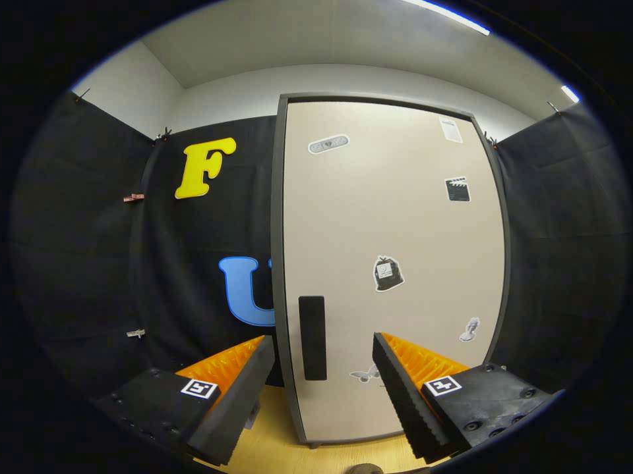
[request] I'm trying to figure out if pixel x=160, y=332 or pixel x=433, y=210 is closer to the camera. Which?
[reply] pixel x=433, y=210
[request] So how far is pixel x=463, y=361 from the beige shoe cabinet door seen at x=391, y=263, in cm? Roughly is fine.
[reply] 25 cm
[request] What distance separates the beige shoe cabinet door seen at x=391, y=263 from the camera, in cm? Roughly is fine.
[reply] 26 cm
